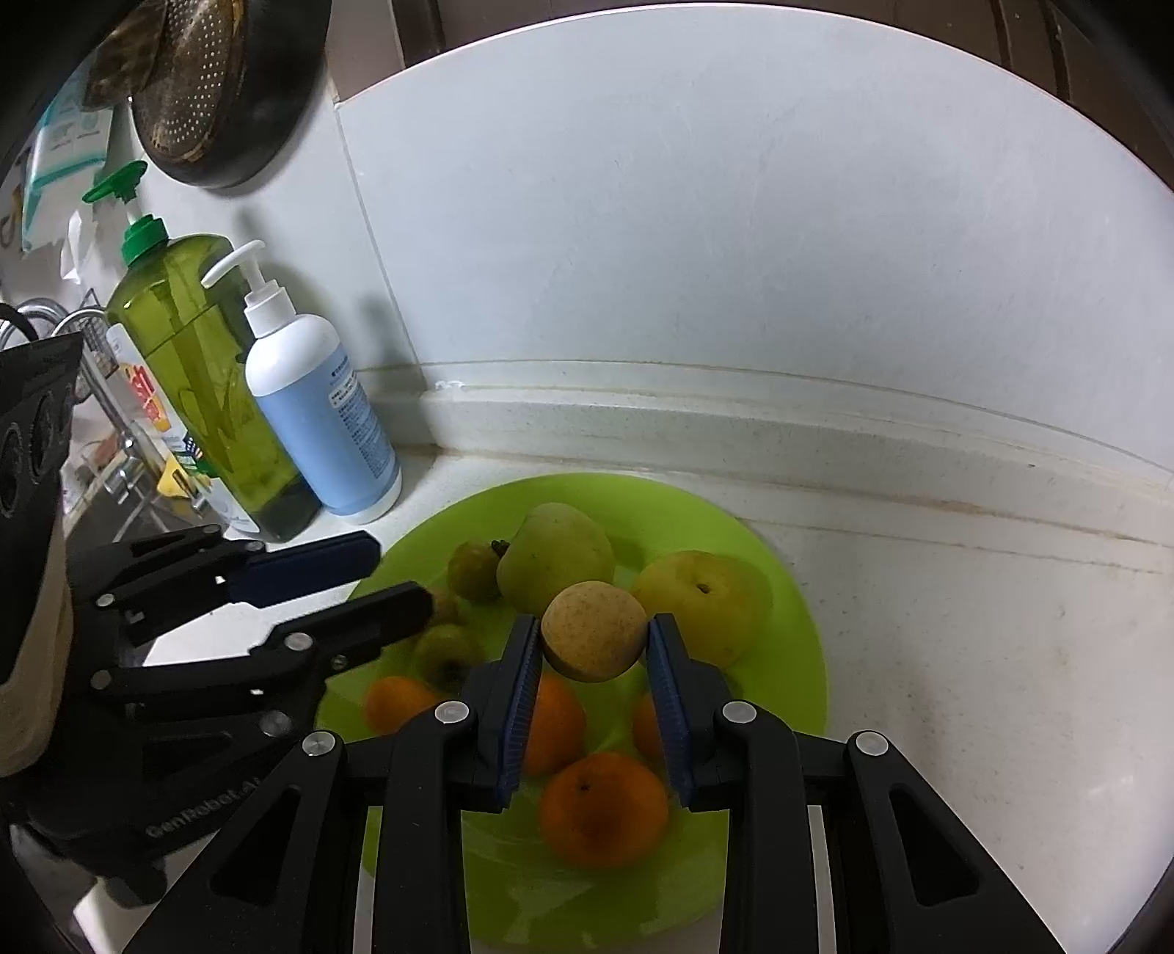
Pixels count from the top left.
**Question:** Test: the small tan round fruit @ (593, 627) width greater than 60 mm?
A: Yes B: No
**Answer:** B

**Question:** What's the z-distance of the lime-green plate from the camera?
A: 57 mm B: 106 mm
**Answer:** B

